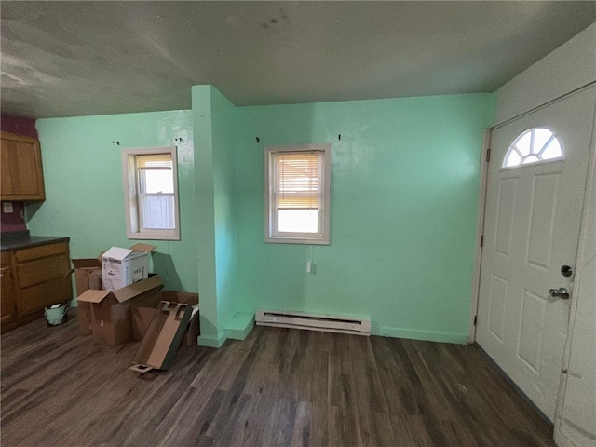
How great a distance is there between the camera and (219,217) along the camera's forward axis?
92.7 inches

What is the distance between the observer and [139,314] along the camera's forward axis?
2.47m

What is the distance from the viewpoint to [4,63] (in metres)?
1.79

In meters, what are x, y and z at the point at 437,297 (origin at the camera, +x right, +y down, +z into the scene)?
(1.49, 0.79, 2.49)

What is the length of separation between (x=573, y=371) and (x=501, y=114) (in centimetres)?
203

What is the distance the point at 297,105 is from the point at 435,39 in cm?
140

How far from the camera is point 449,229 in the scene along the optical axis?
242 cm

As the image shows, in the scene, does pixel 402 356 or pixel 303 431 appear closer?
pixel 303 431

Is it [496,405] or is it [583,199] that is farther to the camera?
[496,405]

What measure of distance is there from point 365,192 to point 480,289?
4.98ft

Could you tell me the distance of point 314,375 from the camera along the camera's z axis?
2029mm

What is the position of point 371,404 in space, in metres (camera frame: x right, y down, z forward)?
(0.54, 1.35, 1.74)

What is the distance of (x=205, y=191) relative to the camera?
2.23m

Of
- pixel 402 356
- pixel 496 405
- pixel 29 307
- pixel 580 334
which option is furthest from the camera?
pixel 29 307

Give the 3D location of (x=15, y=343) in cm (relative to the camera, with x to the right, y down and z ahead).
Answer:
(-292, 124, 241)

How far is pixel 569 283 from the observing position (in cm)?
149

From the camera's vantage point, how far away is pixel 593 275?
1.34 meters

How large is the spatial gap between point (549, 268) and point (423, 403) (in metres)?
1.32

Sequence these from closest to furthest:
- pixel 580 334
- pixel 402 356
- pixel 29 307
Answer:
pixel 580 334, pixel 402 356, pixel 29 307

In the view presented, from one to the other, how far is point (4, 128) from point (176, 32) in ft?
10.9

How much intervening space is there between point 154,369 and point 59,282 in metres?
2.19

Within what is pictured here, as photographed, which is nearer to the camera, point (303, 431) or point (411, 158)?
point (303, 431)

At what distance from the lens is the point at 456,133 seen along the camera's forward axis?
2334mm
